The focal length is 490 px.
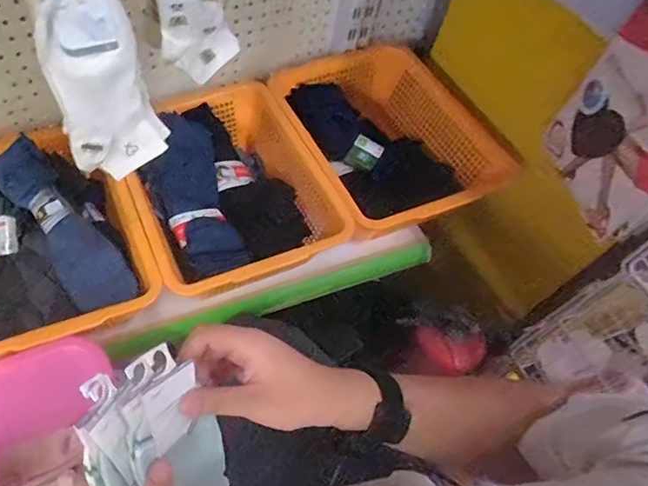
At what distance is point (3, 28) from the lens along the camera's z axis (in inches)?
24.44

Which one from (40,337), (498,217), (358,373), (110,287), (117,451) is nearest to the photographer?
(117,451)

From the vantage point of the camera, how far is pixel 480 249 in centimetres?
108.5

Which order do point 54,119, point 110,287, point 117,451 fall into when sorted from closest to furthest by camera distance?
point 117,451, point 110,287, point 54,119

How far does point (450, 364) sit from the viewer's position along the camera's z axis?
0.952 meters

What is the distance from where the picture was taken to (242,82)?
928 millimetres

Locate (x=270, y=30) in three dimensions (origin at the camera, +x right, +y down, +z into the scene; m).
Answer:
(-0.102, -0.374, 0.880)

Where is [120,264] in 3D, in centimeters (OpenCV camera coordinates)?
(-29.7, 3.1, 66.8)

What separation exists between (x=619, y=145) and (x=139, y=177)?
620 millimetres

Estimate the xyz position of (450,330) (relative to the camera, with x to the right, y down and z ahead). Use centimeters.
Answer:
(21.7, 16.0, 93.2)

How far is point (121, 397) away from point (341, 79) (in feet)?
2.708

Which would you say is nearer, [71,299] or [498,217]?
[71,299]

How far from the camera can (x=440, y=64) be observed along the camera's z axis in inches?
42.33

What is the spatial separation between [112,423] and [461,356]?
728 millimetres

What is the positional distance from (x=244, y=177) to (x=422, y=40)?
497 millimetres

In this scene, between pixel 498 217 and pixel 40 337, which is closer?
pixel 40 337

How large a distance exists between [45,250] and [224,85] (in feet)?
1.532

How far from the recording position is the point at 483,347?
0.936 m

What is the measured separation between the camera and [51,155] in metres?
0.756

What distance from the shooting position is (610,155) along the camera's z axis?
2.094ft

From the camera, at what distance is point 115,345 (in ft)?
2.317

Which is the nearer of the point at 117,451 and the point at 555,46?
the point at 117,451

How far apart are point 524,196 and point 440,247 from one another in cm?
23.0
